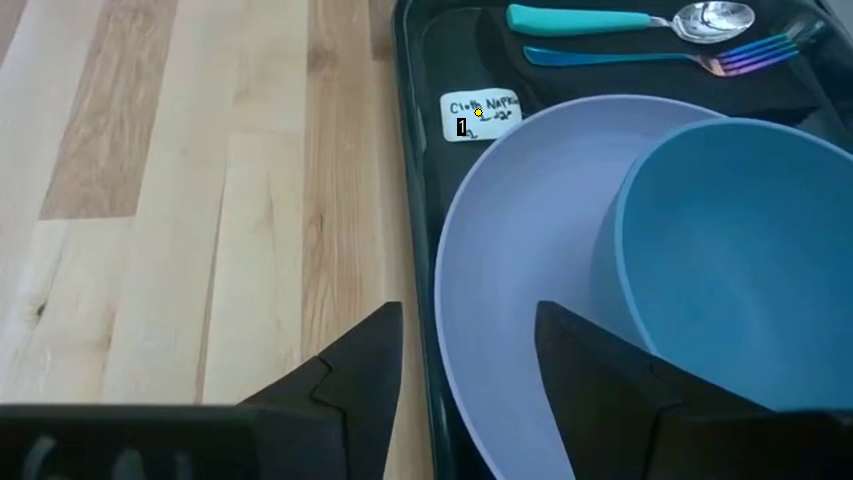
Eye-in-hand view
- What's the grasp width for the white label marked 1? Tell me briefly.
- About 0.051 m, judging by the image.
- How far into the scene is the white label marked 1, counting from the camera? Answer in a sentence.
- The white label marked 1 sits about 0.270 m away.
